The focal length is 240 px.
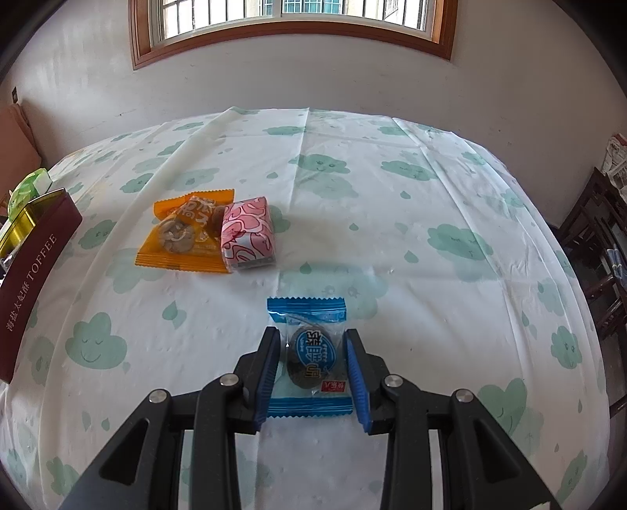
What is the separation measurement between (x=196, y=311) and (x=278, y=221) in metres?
0.094

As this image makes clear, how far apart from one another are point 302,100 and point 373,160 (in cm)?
88.8

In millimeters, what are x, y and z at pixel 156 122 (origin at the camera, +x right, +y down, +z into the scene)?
(-828, -811, 929)

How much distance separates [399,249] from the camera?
17.3 centimetres

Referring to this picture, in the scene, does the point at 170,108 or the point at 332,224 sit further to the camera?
the point at 170,108

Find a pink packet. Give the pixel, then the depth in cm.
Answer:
(247, 235), 14.3 cm

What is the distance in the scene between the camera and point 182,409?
6.4 cm

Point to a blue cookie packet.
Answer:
[310, 353]

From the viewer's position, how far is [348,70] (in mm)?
749

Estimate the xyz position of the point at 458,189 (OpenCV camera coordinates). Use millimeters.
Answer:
(181, -100, 240)

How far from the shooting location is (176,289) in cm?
14.6

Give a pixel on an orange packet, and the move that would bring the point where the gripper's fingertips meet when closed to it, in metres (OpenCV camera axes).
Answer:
[184, 235], offset (-0.084, -0.060, 0.016)

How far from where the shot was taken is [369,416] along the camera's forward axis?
0.212ft

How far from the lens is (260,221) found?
0.491 ft

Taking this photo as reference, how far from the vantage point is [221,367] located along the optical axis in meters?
0.117

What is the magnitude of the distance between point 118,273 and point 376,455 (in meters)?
0.217

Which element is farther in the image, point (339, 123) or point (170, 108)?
point (170, 108)

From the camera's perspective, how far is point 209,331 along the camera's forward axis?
13.0 cm

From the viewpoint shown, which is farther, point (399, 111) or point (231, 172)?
point (399, 111)

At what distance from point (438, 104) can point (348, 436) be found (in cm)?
123.6
